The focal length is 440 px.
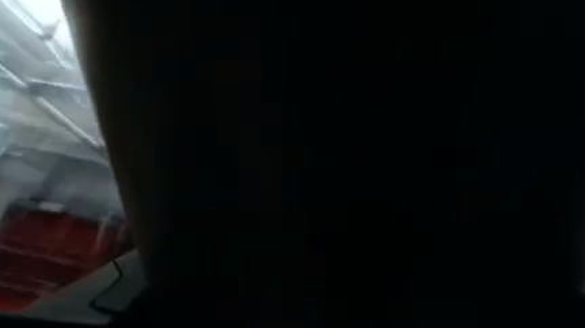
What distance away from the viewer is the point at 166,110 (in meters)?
0.05

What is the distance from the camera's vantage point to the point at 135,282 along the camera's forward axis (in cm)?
6.8

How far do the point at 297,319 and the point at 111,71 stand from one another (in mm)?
43

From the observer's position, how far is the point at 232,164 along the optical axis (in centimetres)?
5.5

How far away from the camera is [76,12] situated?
0.05m

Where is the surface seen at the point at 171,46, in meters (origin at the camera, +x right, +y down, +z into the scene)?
(-0.014, -0.013, 0.050)

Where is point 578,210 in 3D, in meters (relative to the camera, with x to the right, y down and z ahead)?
(0.038, 0.006, 0.056)

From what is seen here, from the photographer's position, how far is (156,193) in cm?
6.0

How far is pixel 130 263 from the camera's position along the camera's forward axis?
74 millimetres

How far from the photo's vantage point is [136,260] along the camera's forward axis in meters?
0.07

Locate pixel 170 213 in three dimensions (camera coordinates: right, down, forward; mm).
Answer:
(-17, 7, 61)

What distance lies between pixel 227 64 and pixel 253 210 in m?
0.02

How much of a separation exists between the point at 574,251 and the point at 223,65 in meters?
0.05

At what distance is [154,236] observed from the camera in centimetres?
6.4

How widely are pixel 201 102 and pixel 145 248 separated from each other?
27mm

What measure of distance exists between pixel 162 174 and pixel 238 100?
0.01 m

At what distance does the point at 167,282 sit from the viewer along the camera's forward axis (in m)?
0.07
